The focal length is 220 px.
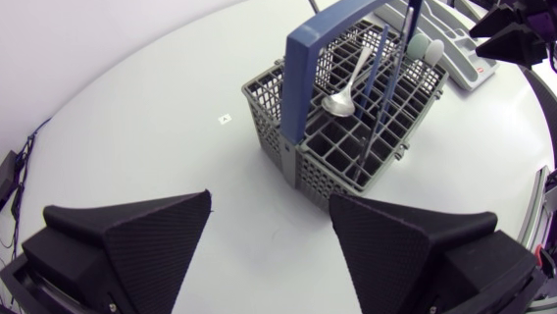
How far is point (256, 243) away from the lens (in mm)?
255

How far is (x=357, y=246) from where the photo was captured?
7.8 cm

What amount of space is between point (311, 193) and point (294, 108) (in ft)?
0.422

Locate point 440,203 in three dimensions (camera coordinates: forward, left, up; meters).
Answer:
(0.255, -0.234, -0.072)

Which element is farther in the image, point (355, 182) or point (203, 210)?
point (355, 182)

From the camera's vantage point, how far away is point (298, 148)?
0.175 m

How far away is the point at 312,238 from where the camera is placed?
0.833 ft

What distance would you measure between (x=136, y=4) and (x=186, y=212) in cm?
58.2

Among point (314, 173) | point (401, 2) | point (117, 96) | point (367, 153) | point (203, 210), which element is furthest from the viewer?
point (401, 2)

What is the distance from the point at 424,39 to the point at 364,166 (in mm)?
182

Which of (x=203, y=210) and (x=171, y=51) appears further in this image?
(x=171, y=51)

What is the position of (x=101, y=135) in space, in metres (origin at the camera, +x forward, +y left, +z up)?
(0.344, 0.357, 0.035)

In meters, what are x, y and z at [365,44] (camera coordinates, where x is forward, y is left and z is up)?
(0.231, -0.107, 0.135)

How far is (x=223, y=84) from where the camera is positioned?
1.223ft

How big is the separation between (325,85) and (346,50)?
69 mm

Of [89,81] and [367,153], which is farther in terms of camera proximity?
[89,81]

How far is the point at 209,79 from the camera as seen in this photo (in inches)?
15.05

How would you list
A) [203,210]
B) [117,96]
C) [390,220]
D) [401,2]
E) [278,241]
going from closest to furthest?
[390,220] → [203,210] → [278,241] → [117,96] → [401,2]

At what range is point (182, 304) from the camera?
0.718ft

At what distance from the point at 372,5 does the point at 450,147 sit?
30.4cm

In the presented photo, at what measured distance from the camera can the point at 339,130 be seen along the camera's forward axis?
176 mm

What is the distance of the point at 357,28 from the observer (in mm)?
244

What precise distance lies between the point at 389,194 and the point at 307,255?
0.439 feet
